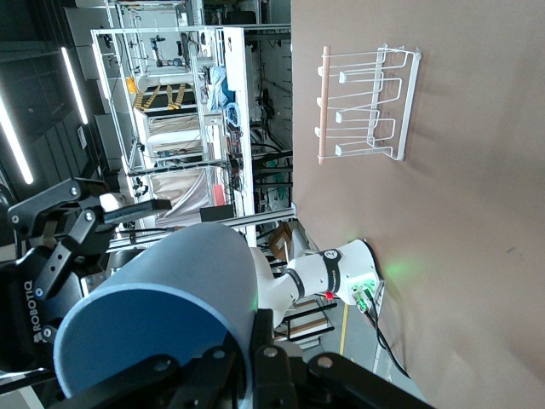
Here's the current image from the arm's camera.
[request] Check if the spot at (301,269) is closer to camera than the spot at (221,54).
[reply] Yes.
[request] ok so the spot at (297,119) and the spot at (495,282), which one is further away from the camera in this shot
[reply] spot at (297,119)
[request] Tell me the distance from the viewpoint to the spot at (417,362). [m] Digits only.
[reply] 0.855
